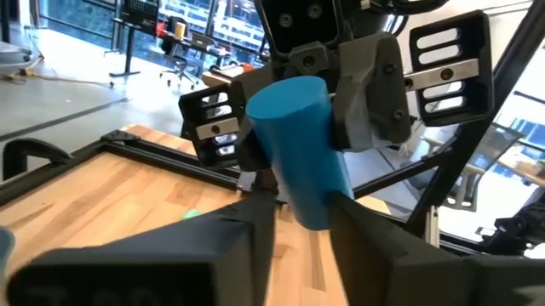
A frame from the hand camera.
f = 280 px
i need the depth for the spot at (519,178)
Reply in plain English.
Looks like 303 centimeters.
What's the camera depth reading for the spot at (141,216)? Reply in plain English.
The depth is 46 centimeters.
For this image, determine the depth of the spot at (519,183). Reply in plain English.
It's roughly 305 centimeters from the lens.
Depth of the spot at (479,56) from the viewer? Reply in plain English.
Depth: 15 centimeters.
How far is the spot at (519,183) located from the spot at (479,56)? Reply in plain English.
They're about 392 centimeters apart.
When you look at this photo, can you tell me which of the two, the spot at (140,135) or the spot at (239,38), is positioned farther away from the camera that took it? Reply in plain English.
Looks like the spot at (239,38).
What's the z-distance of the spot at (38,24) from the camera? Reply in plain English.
Roughly 403 centimeters.
